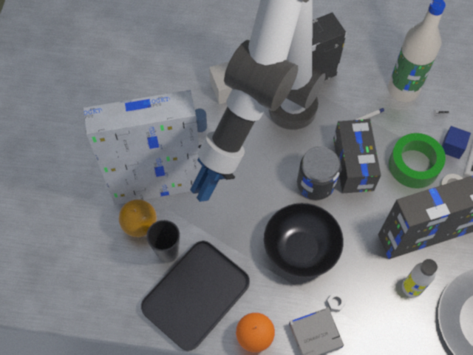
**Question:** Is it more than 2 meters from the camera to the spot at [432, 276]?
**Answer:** No.

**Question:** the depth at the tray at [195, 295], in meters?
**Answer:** 1.40 meters.

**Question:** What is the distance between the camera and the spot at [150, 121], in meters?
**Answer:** 1.22 meters.

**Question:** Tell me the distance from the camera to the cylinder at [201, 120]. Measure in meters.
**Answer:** 1.52 meters.

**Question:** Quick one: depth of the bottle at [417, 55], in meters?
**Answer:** 1.45 meters.

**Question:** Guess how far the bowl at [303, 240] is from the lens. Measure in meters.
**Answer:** 1.45 meters.

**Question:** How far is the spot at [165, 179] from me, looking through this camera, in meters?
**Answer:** 1.43 meters.

